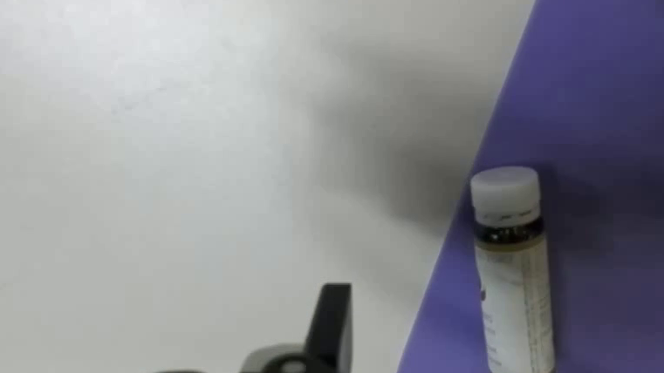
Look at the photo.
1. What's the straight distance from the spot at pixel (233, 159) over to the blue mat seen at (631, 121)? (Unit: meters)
0.133 meters
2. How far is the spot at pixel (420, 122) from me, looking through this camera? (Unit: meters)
0.213 meters
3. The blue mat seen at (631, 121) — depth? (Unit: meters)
0.204 meters
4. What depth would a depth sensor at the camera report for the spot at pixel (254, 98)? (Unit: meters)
0.215 meters
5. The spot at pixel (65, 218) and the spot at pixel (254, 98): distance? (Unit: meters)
0.080 meters
